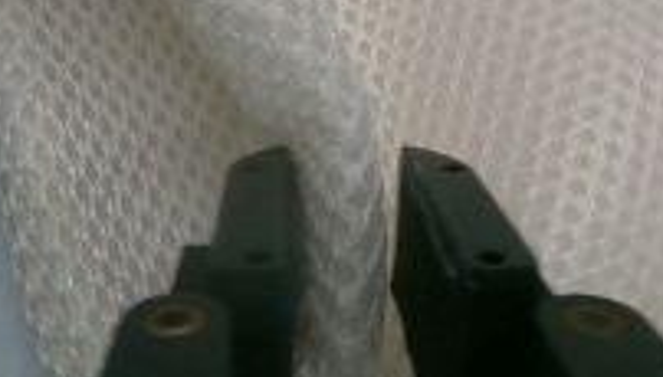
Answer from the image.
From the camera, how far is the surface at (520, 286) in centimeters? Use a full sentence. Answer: The distance from the camera to the surface at (520, 286) comes out to 7.4 cm.
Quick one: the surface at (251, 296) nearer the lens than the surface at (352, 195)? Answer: yes
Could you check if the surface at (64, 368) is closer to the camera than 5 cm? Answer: no
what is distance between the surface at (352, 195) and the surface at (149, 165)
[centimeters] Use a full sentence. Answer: The estimated distance from the surface at (149, 165) to the surface at (352, 195) is 4.4 cm.
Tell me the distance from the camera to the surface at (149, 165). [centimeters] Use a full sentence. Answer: From where the picture was taken, the surface at (149, 165) is about 12.3 cm away.
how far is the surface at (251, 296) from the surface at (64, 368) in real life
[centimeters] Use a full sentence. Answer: In the real scene, the surface at (64, 368) and the surface at (251, 296) are separated by 4.6 cm, point to point.
